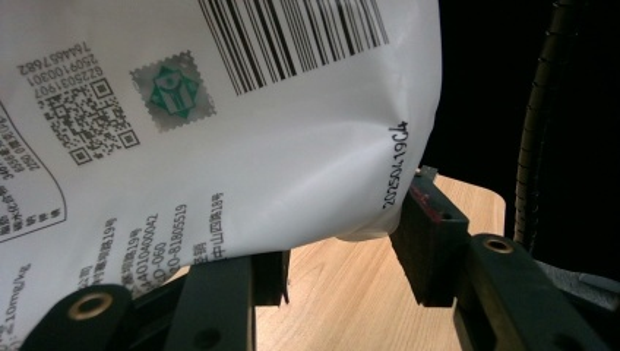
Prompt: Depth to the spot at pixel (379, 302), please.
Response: 22.9 centimetres.

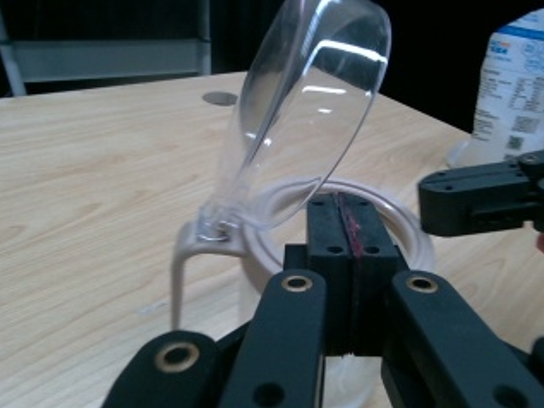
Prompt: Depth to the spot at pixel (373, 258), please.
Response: 7.6 centimetres.

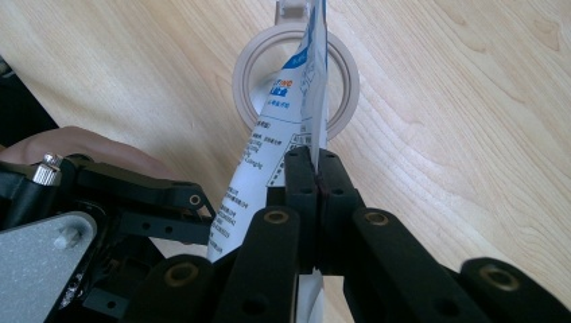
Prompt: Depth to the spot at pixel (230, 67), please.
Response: 26.8 centimetres.

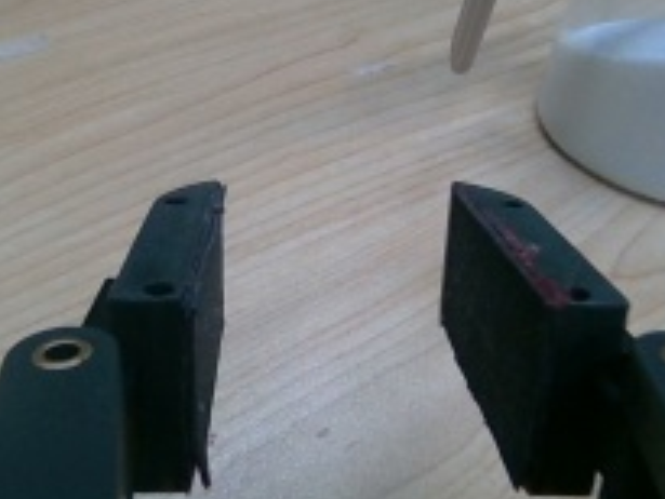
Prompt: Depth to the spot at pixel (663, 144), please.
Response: 19.4 centimetres.

